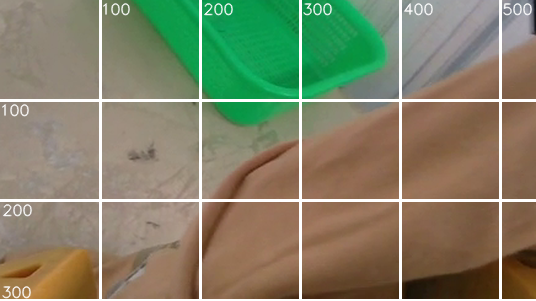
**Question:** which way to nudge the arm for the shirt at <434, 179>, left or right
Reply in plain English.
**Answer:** For the shirt at <434, 179>, it's right.

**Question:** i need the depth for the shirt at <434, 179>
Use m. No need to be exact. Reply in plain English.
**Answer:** About 0.08 m.

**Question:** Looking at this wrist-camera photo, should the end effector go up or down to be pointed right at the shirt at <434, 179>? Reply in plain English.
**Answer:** The answer is up.

